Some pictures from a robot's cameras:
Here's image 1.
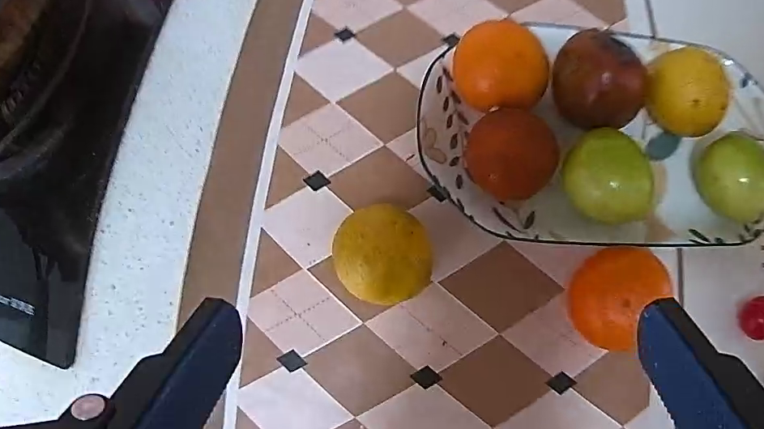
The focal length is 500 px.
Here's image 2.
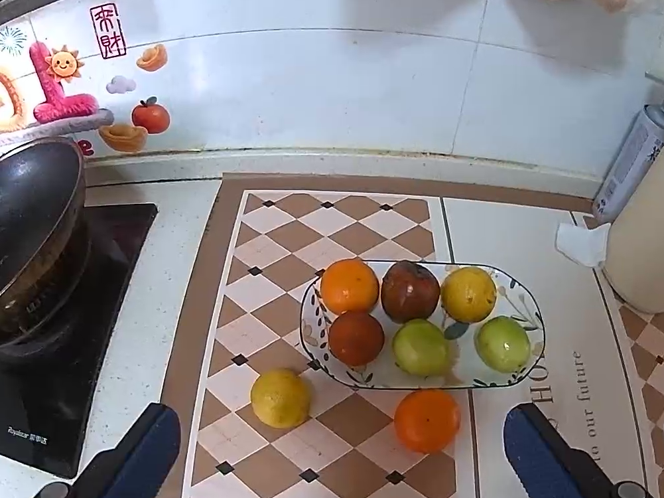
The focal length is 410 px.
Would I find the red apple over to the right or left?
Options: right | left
left
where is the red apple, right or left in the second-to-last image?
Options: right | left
right
